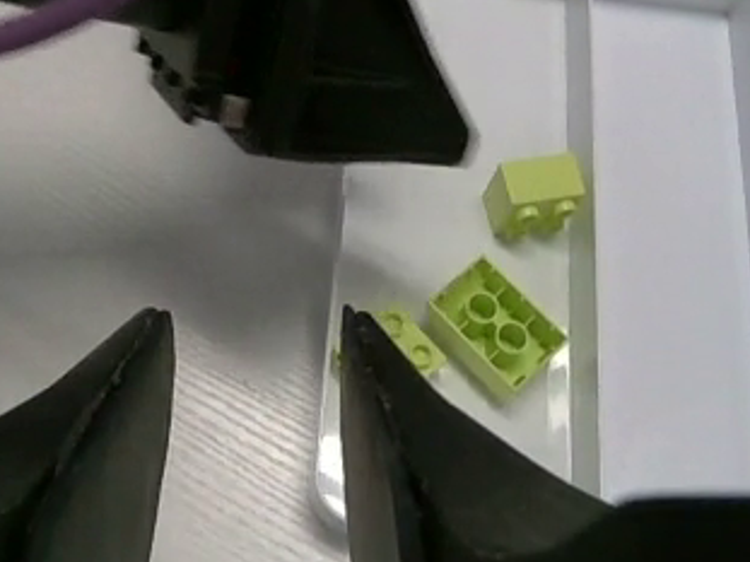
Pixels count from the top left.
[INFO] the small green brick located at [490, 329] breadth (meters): 0.047
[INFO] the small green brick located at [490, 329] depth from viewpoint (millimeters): 371
